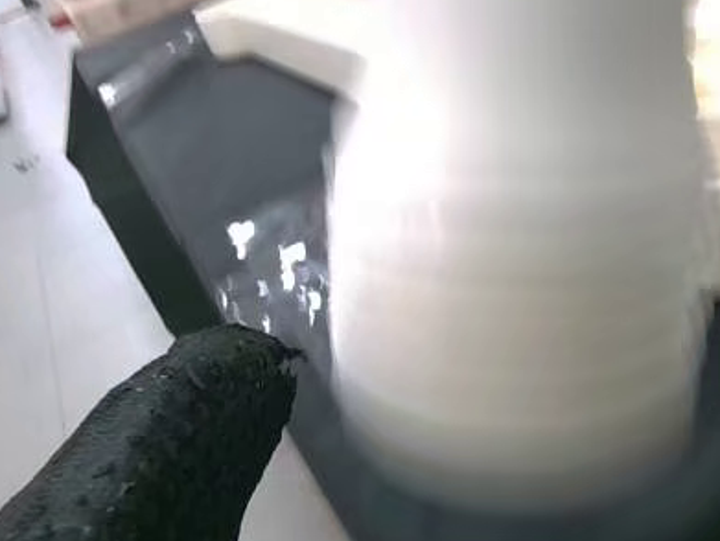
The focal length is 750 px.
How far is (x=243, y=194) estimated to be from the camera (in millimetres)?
390

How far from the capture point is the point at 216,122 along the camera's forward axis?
1.647ft

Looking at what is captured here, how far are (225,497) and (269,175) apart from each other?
329 millimetres

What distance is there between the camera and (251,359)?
0.307ft

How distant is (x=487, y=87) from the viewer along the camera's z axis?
9.2cm

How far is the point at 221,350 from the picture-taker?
0.091 meters

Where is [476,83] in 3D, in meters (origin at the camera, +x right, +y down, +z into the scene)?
(0.014, -0.023, 0.093)

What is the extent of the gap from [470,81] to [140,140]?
454 millimetres

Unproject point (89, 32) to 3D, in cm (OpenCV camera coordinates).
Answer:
(-40.1, -35.6, 119.6)

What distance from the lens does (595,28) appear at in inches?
3.50

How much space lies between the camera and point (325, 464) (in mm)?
205

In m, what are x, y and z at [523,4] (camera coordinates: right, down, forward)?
(0.020, -0.032, 0.089)

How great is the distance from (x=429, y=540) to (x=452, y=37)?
0.406ft

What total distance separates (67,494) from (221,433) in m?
0.019

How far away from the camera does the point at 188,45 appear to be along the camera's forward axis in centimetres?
70.5

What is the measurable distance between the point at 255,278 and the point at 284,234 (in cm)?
3.4

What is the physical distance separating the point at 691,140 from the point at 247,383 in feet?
0.212

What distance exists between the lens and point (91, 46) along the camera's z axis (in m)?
0.866
